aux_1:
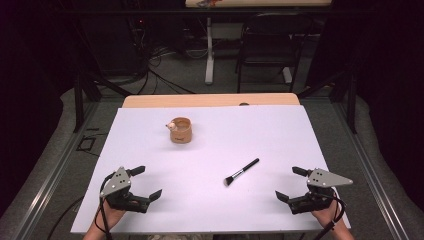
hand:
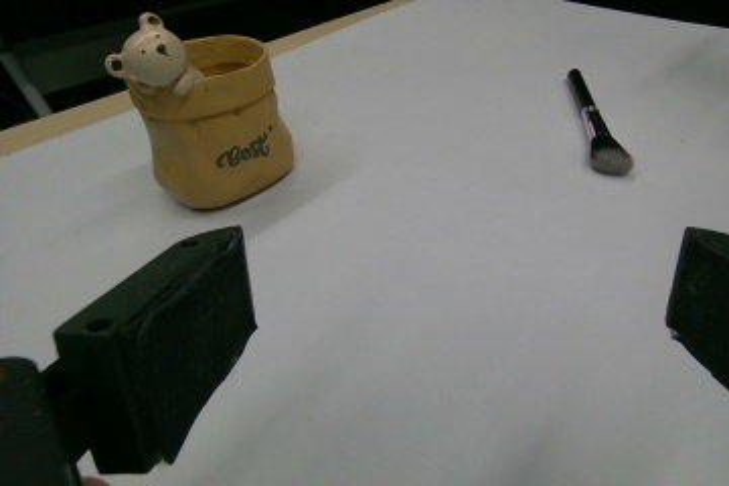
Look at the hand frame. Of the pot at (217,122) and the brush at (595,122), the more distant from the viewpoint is the brush.
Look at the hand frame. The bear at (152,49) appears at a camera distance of 20 cm.
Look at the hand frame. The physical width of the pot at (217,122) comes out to 7 cm.
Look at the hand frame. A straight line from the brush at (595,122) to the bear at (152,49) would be 27 cm long.
